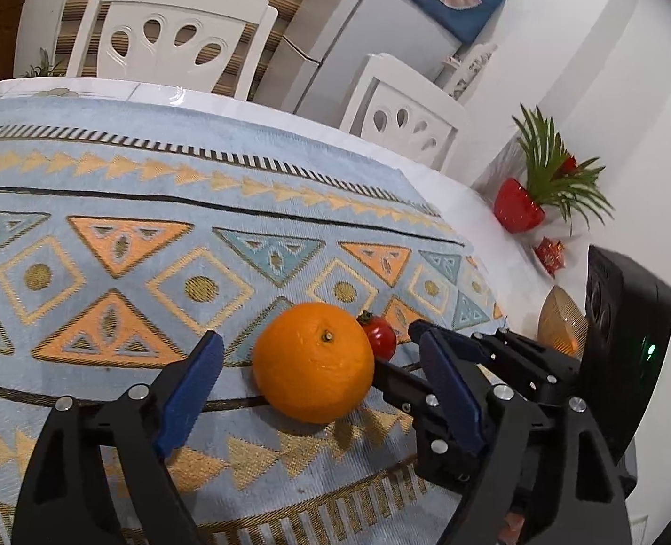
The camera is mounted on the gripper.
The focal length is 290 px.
As seen in the photo, which lies farther from the camera: the spot at pixel 288,141 or the spot at pixel 295,198? -> the spot at pixel 288,141
What's the spatial distance between the spot at pixel 357,388 and the spot at pixel 126,83? Round it. -> 18 inches
Is the spot at pixel 357,388 nearer than 2.7 inches to the camera or not? True or false? -> false
So is the spot at pixel 309,144 further from the camera than 9.3 inches, would you say? True or false? -> true
distance the spot at pixel 309,144 and the spot at pixel 443,116
Round it. -> 19 inches
Check whether the spot at pixel 443,116 lies at a greater depth than the spot at pixel 126,83. True or false? -> true
